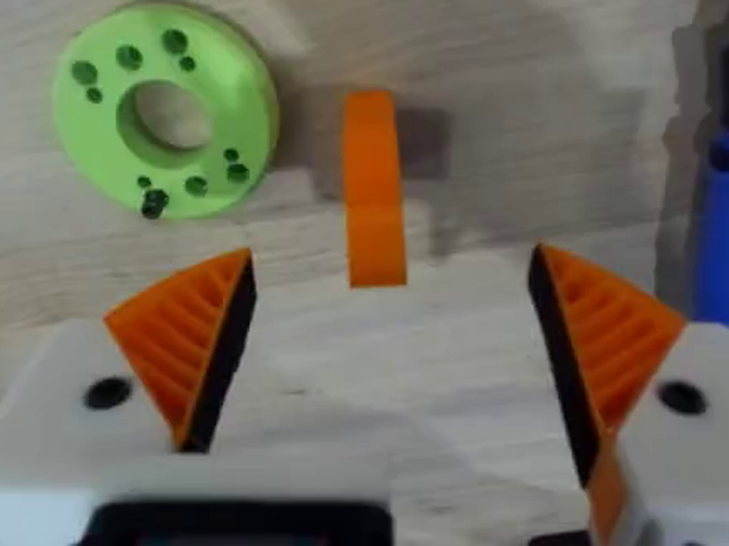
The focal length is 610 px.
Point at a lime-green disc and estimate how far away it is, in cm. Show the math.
Location: (160, 42)
Opposite edges: (54, 109), (277, 109)
Apparent size = 277 − 54 = 223 px
Physical size ≈ 8.8 cm
Depth = focal length × physical size ÷ apparent size = 610 × 8.8 ÷ 223 = 24.1 cm
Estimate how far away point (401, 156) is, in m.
0.279
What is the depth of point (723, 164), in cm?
25.1
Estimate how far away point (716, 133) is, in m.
0.254
